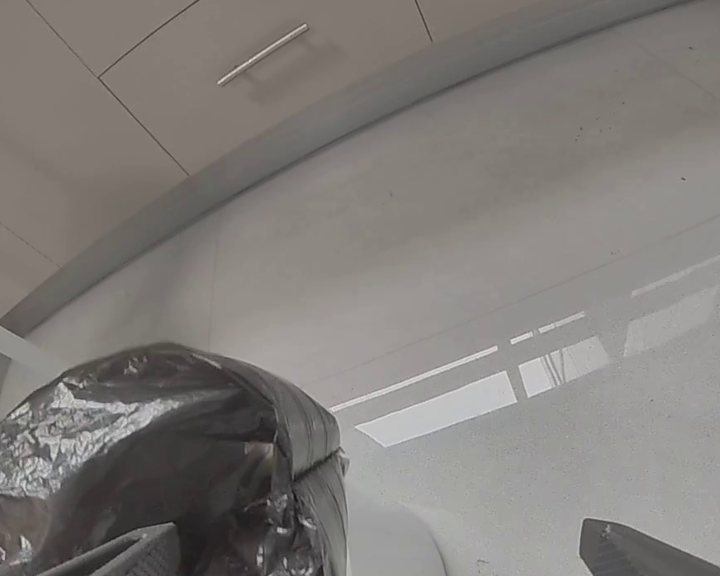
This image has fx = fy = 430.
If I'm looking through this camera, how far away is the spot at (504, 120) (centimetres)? 60.5
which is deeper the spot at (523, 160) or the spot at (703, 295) spot at (523, 160)
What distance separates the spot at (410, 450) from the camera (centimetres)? 39.4
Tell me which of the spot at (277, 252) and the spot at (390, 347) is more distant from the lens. spot at (277, 252)
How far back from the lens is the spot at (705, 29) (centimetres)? 53.3
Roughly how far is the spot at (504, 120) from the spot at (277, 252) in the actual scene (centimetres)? 40.1
